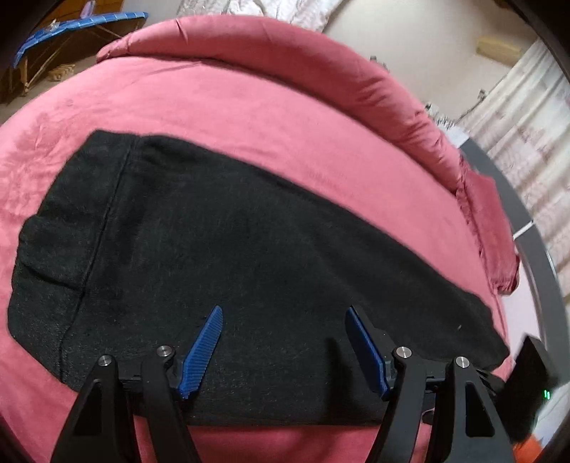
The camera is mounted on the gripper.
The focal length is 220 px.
Input: Camera-to-spot at pixel 162,294 range? Answer in cm.
Output: 12.5cm
Input: Locate a bed and estimate the distance from the camera (cm).
Output: 249,107, 34.7cm
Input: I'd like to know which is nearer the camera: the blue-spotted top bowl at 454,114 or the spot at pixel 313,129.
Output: no blue-spotted top bowl visible
